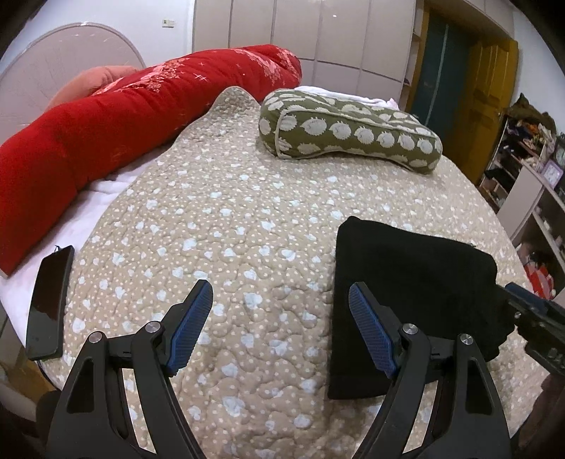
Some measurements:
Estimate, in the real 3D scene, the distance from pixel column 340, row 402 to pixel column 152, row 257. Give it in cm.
About 23.9 centimetres.
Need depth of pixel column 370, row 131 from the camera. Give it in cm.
Around 36.7 centimetres.
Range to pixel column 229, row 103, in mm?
Estimated at 504 millimetres.
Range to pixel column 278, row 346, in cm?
16.3 centimetres from the camera.
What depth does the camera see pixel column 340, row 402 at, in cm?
It's roughly 12.8 centimetres from the lens.
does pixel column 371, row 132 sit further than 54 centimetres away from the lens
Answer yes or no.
No
